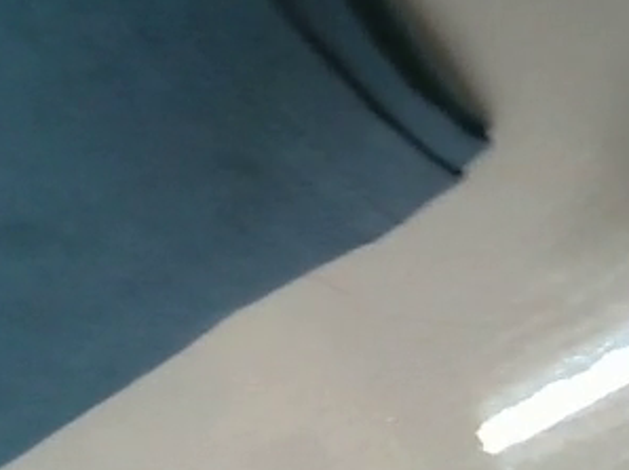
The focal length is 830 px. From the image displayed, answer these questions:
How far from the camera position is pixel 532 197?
119mm

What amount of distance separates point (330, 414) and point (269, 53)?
0.069 metres

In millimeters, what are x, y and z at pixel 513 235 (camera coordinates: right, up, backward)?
(30, 0, -123)

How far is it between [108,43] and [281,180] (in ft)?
0.109

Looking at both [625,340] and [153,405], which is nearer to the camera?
[625,340]

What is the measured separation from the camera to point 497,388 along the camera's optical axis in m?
0.138

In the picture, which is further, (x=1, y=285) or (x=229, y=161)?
(x=1, y=285)

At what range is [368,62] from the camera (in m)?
0.118

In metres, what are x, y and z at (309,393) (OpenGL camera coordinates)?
(-0.001, -0.030, -0.155)

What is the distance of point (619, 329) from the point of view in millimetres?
124

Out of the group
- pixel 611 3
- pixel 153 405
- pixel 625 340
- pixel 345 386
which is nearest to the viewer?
pixel 611 3

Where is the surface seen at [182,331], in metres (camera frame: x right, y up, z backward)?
(-0.024, -0.018, -0.158)

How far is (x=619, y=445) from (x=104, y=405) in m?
0.105

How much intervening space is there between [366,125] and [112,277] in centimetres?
6.1

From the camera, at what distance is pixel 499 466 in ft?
0.481

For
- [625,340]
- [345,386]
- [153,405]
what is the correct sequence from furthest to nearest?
[153,405]
[345,386]
[625,340]

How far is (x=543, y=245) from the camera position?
122mm

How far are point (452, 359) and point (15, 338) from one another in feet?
0.301

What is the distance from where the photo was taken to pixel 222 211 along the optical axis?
14.0 centimetres

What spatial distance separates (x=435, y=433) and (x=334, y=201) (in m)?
0.049

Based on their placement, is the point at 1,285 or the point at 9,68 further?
the point at 1,285

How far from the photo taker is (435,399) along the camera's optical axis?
0.474ft

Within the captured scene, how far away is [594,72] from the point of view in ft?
0.353
